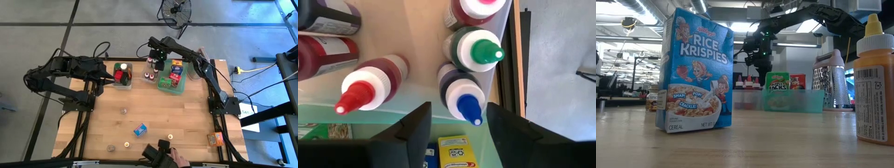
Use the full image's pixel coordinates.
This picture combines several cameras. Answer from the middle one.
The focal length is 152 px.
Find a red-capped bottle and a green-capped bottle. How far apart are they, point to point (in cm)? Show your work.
Red-capped bottle: pixel (367, 91), depth ≈ 9.0 cm
Green-capped bottle: pixel (477, 49), depth ≈ 9.0 cm
Gap across the image ≈ 7.0 cm
Depth gap = 9.0 − 9.0 = 0.0 cm
Straight-line distance = √(gap across the image² + depth gap²) = √(7.0² + 0.0²) = 7.0 cm
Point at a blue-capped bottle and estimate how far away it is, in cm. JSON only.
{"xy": [460, 95], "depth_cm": 10.2}
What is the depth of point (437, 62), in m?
0.191
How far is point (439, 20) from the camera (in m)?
0.179
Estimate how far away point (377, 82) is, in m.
0.096
